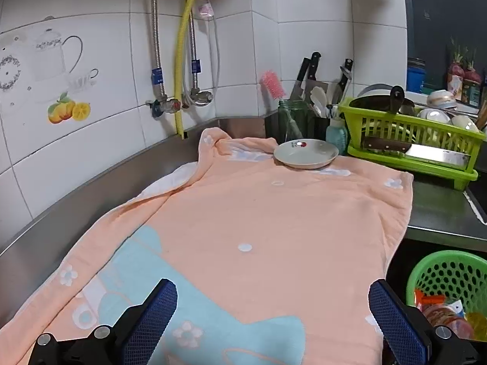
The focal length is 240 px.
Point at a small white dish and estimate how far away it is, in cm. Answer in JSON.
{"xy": [306, 153], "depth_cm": 69.1}
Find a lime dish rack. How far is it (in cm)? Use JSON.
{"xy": [411, 134], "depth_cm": 50.6}
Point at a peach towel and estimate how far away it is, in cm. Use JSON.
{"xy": [271, 231], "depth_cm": 40.9}
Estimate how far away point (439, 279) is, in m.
0.40
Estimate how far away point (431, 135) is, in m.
0.49
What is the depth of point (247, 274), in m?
0.33
